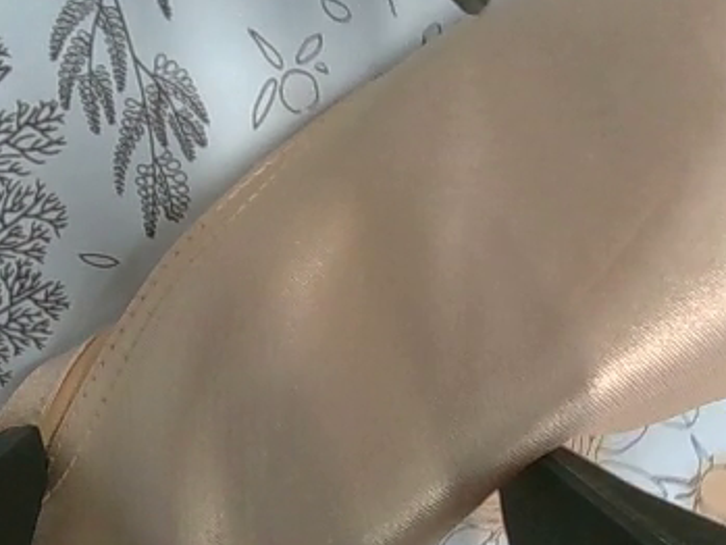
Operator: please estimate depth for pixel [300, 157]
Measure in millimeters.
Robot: 147 mm
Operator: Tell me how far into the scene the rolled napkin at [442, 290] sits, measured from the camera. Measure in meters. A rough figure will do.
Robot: 0.13 m
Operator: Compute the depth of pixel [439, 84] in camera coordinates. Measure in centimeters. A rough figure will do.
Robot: 15 cm
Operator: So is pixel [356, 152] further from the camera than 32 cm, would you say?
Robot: no
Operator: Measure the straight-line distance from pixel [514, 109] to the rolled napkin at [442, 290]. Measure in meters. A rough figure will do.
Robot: 0.03 m
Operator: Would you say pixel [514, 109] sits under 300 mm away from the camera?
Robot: yes
